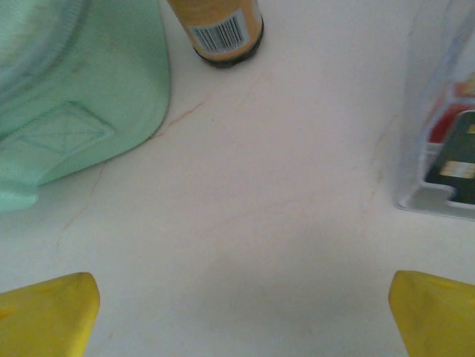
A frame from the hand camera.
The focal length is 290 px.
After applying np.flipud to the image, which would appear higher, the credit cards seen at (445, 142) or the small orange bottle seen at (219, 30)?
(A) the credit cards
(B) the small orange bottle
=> A
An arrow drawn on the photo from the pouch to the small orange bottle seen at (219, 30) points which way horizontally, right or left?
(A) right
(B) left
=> A
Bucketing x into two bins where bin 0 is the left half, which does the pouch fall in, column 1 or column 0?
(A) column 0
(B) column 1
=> A
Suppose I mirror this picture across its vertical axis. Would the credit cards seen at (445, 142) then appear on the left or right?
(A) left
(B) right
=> A
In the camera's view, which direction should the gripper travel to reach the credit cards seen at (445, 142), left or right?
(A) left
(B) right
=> B
